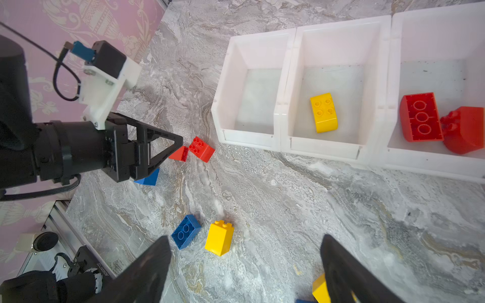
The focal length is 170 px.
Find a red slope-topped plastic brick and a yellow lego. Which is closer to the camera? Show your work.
Red slope-topped plastic brick: at (418, 109), depth ≈ 23.1 cm
Yellow lego: at (221, 230), depth ≈ 28.1 cm
Compare the depths: 23.1 < 28.1
Closer to the camera: red slope-topped plastic brick
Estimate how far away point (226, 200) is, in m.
0.33
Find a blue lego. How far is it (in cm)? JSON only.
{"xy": [189, 227], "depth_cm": 31.5}
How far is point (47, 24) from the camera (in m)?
0.42
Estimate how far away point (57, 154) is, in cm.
17.3
